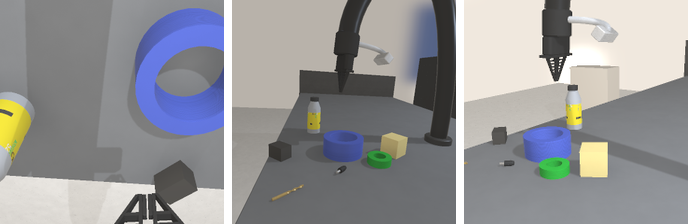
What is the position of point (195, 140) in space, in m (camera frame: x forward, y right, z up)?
(0.326, 0.106, -0.037)

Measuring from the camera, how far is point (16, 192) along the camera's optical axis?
1.702m

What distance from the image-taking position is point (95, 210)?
1.783 meters

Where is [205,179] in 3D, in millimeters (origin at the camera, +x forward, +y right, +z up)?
(366, 136, -98)

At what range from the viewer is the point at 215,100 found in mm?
260

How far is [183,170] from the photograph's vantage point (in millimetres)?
333

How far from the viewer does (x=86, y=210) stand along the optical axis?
1786 mm

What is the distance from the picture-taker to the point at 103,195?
1688 mm

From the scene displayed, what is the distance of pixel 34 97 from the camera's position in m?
0.304

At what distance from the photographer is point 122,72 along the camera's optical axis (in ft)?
0.917

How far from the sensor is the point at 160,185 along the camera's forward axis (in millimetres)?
343

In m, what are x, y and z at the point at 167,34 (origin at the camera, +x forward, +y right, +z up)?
(0.207, 0.044, 0.060)
